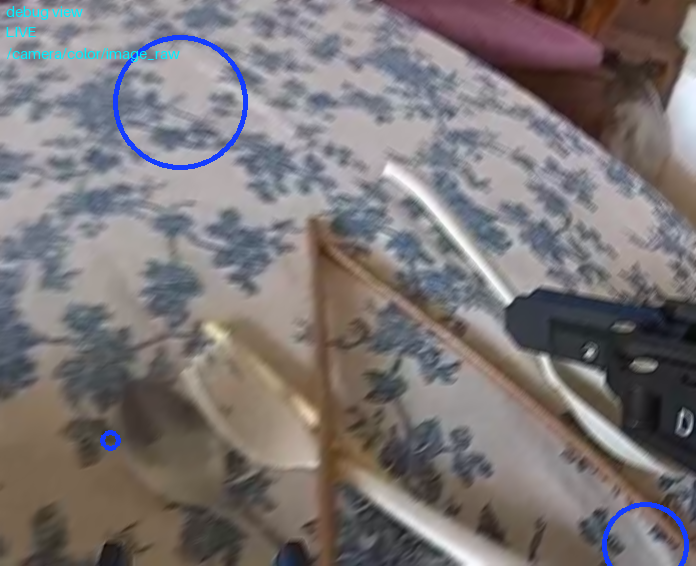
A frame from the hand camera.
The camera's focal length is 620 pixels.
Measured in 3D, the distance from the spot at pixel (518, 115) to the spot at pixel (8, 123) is 35.1 cm.
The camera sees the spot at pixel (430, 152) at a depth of 36.5 cm.
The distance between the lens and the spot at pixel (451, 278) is 27.7 cm.
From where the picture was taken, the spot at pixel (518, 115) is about 44.7 cm away.
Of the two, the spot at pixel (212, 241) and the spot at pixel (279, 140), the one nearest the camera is the spot at pixel (212, 241).
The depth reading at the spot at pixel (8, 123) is 32.0 cm.
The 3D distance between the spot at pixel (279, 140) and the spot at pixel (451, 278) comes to 13.1 cm.
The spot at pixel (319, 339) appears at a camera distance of 23.4 cm.
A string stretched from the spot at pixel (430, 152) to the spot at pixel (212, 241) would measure 16.0 cm.
